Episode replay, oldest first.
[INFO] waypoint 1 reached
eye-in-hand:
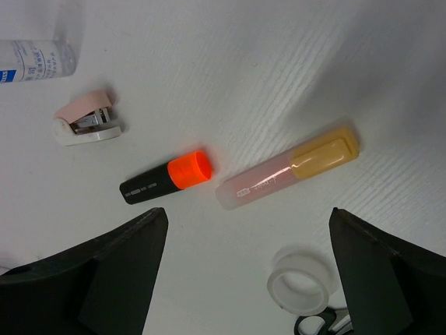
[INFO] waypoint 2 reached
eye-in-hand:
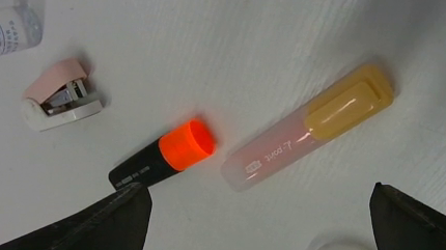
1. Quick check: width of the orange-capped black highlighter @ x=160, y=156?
roughly 2.6 centimeters
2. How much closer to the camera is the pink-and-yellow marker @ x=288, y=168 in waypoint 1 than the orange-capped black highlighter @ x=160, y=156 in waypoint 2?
5.5 centimeters
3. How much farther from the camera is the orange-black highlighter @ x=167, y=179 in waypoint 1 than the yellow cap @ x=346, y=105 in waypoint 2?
6.0 centimeters
